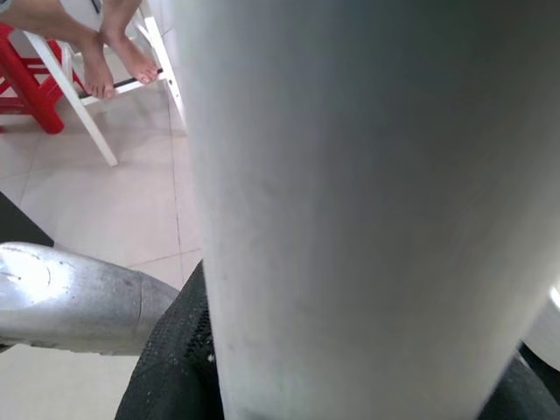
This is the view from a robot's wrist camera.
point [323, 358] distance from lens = 6.2 centimetres
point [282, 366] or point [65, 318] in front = Point [282, 366]
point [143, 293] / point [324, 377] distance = 34.1 centimetres
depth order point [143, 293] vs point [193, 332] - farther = Point [143, 293]
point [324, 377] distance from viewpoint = 6.4 centimetres
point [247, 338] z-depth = 6.4 centimetres
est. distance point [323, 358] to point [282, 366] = 0.8 centimetres
